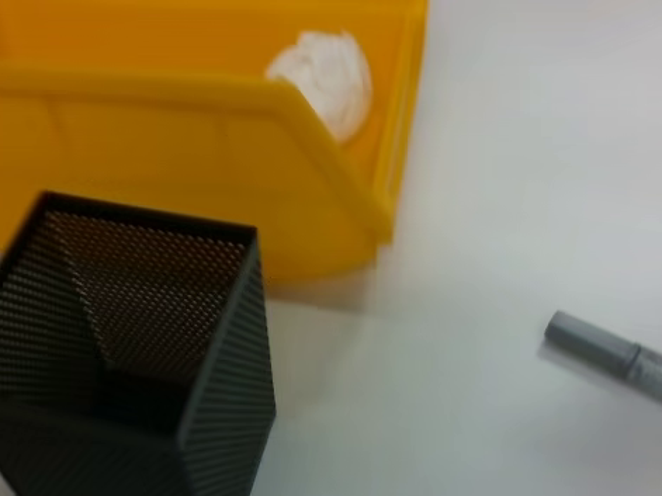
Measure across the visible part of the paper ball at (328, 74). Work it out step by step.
Real span: about 4.3 cm
Edge pixels: (295, 43), (367, 110)
Apparent span = sqrt((367 - 295)^2 + (110 - 43)^2) = 98 px
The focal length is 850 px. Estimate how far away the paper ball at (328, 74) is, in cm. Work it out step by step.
Distance = focal length * real span / apparent span = 850 * 4.3 / 98 = 37.3 cm
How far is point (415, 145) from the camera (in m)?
0.41
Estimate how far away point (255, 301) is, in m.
0.26
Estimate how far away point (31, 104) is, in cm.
30.4
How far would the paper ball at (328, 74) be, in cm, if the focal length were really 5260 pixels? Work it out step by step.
Distance = focal length * real span / apparent span = 5260 * 4.3 / 98 = 230.8 cm
